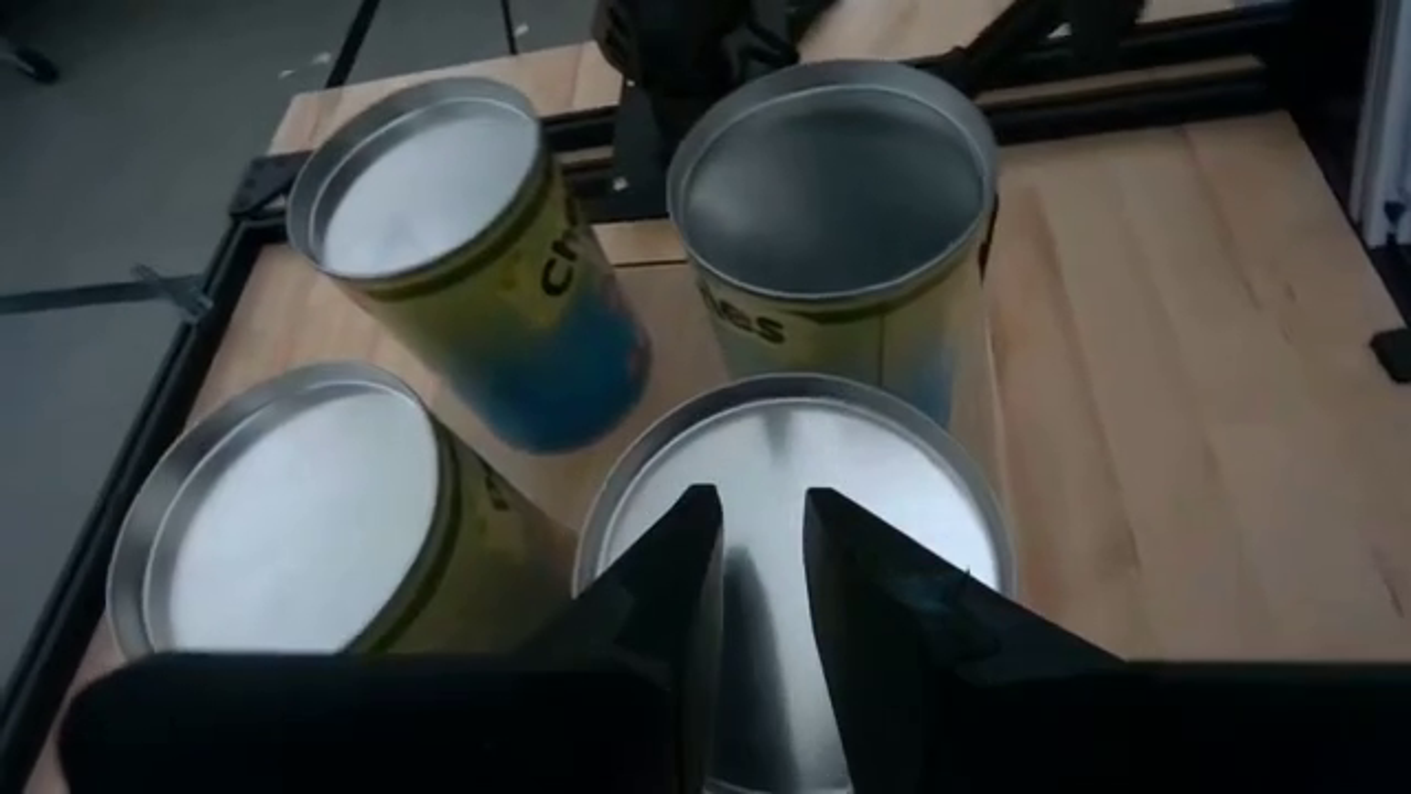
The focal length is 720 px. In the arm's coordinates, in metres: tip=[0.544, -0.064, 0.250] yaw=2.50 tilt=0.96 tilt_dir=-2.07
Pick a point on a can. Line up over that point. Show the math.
Can: pixel (437, 223)
Going straight down, the gripper lands at: (782, 547)
Error right in the picture ≈ -0.075 m
Error up in the picture ≈ 0.084 m
Picture right, in the arm's axes = (cos(yaw), sin(yaw)) = (cos(2.50), sin(2.50)) = (-0.801, 0.598)
Picture up, in the arm's axes = (-sin(yaw), cos(yaw)) = (-0.598, -0.801)
Move = error right × picture right + error up × picture up = -0.075 × (-0.801, 0.598) + 0.084 × (-0.598, -0.801) = (0.010, -0.112) m
New position = tip + move = (0.544, -0.064) + (0.010, -0.112) = (0.554, -0.176) m
Length of the move = √(0.010² + (-0.112)²) = 0.112 m
Lined up to begin with (within 0.02 m)? 0.112 ≥ 0.02, so no
